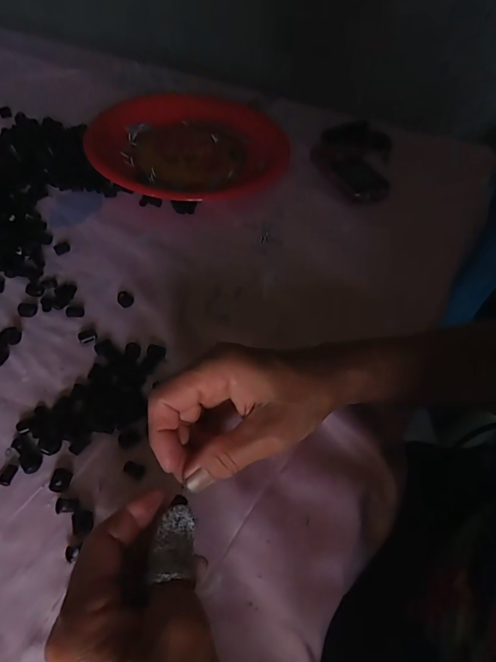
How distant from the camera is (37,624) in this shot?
0.785 ft

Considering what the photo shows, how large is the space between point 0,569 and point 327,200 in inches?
18.08

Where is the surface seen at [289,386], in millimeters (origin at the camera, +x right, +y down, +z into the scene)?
(25, 33, 242)

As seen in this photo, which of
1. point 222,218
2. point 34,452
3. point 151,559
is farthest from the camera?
point 222,218

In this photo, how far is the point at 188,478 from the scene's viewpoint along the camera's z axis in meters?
0.237

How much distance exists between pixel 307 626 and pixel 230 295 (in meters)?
0.261

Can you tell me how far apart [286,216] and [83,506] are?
360mm

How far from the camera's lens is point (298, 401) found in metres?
0.241

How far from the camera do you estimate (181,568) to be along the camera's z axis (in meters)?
0.203

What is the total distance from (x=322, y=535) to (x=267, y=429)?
9.2 cm

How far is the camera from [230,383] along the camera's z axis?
23.6 centimetres

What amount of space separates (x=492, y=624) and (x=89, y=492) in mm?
247

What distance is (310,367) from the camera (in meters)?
0.252

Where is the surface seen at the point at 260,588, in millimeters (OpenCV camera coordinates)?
(8, 158, 249)

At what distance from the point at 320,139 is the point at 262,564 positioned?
0.550m

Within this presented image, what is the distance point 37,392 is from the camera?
0.333 m

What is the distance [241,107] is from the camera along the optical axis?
598mm

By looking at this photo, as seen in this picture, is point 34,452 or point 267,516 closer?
point 267,516

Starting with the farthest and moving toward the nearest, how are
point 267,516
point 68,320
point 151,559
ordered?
point 68,320
point 267,516
point 151,559

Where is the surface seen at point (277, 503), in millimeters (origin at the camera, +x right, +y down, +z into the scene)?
(20, 118, 277)

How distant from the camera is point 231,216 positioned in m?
0.469

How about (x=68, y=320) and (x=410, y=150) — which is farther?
(x=410, y=150)

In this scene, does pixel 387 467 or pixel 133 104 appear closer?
pixel 387 467
